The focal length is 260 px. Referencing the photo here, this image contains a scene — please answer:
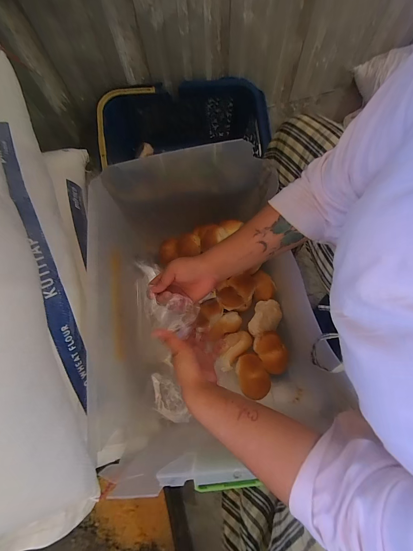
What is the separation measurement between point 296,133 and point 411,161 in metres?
0.360

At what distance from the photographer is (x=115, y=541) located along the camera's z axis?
2.184 feet

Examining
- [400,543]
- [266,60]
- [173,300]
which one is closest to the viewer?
[400,543]

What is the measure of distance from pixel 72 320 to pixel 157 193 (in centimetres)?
34.5

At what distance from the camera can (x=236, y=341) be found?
0.591m

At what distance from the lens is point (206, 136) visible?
0.827 m

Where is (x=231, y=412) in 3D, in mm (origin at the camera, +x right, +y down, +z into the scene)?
(30, 162, 303)

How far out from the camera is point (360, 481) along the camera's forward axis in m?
0.219

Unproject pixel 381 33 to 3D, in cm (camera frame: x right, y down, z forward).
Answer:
(51.0, -70.9, 74.8)

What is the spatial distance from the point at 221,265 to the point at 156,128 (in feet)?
1.920

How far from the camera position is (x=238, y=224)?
2.000 ft

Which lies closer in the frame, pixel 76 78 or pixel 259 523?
pixel 259 523

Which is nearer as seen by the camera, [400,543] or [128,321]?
[400,543]

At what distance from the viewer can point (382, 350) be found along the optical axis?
19.3cm

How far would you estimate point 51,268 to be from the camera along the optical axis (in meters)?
0.398

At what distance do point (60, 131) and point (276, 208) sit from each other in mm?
702

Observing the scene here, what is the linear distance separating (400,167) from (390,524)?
255mm

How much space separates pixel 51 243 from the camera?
42.4 centimetres

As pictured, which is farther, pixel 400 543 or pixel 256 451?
pixel 256 451

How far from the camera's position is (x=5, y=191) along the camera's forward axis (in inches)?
11.26

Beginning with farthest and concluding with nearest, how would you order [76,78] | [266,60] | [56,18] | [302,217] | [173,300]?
[266,60] > [76,78] > [56,18] > [173,300] > [302,217]

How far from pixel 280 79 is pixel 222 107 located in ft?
0.760

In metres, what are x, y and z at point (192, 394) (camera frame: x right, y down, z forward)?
(-0.018, 0.147, 0.317)
